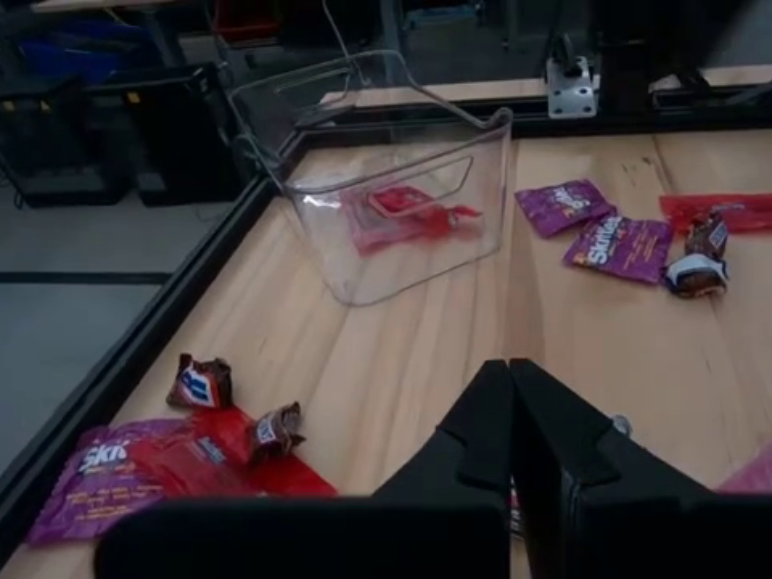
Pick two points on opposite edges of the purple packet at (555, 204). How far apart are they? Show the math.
Actual size ≈ 7.0 cm
Opposite edges: (527, 216), (597, 188)
Size in pixels = √((597 - 527)² + (216 - 188)²) = 75 px
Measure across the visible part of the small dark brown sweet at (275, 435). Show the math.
Actual size ≈ 2.4 cm
Opposite edges: (271, 413), (280, 455)
Size in pixels = √((280 - 271)² + (455 - 413)²) = 43 px
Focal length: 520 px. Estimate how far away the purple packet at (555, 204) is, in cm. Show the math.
Distance = focal length × actual size / size in pixels = 520 × 7.0 / 75 = 48.5 cm
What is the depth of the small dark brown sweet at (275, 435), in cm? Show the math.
Distance = focal length × actual size / size in pixels = 520 × 2.4 / 43 = 29.0 cm
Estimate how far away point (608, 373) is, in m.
0.318
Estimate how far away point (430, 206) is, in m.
0.370
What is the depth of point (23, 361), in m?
1.619
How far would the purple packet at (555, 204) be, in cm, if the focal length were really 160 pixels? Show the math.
Distance = focal length × actual size / size in pixels = 160 × 7.0 / 75 = 14.9 cm
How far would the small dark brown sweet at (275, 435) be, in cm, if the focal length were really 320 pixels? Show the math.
Distance = focal length × actual size / size in pixels = 320 × 2.4 / 43 = 17.9 cm
